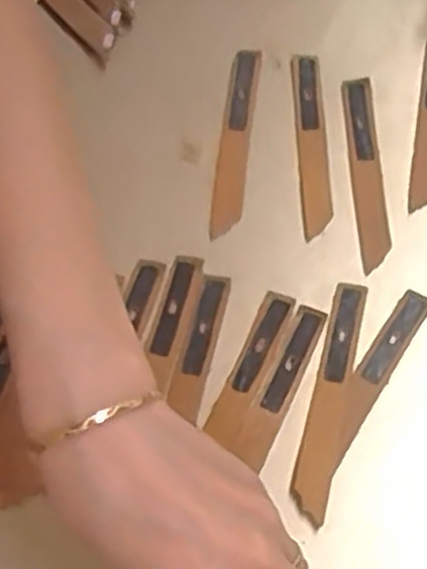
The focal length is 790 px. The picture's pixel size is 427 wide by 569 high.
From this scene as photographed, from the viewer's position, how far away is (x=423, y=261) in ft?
1.370

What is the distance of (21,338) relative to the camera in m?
0.284

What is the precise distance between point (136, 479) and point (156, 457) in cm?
1.0

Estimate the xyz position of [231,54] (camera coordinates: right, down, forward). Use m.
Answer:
(0.012, -0.134, 0.483)

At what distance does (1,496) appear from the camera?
0.358 metres

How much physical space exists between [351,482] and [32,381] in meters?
0.161

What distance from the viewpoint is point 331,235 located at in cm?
42.5

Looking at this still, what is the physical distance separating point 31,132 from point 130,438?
126 millimetres

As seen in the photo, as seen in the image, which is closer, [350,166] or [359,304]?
[359,304]

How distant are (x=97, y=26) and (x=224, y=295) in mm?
191

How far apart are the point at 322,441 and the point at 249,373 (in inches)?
1.97

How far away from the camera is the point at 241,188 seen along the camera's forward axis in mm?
442

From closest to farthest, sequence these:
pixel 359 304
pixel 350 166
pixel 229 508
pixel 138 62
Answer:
pixel 229 508 < pixel 359 304 < pixel 350 166 < pixel 138 62

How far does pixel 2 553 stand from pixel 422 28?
1.258ft

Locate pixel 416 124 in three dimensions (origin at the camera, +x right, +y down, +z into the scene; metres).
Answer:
(0.118, -0.092, 0.460)

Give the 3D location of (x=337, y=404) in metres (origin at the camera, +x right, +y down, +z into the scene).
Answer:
(0.060, 0.058, 0.374)

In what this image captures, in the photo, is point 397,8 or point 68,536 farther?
point 397,8

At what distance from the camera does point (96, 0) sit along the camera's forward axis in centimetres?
49.7

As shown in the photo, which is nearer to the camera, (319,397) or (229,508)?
(229,508)

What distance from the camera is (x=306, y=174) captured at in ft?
1.456

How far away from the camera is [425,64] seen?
0.485m

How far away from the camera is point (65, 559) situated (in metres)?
0.342

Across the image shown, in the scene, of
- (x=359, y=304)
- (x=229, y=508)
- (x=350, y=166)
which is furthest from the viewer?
(x=350, y=166)
